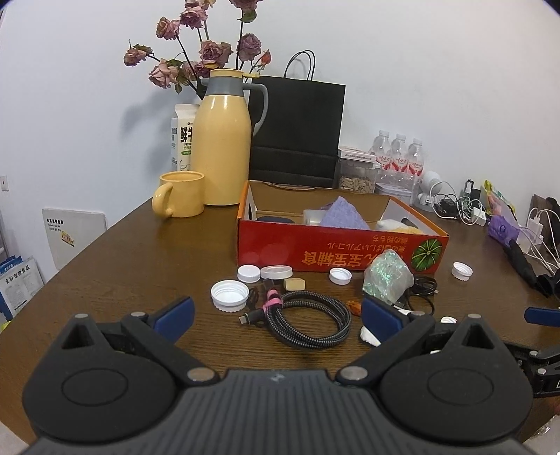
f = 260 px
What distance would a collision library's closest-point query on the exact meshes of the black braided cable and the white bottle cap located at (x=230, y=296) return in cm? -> 2.9
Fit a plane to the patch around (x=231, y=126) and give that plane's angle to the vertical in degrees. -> 9
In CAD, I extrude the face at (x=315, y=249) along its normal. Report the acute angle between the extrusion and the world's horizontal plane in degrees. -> 4
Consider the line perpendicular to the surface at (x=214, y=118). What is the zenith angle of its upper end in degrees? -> 75
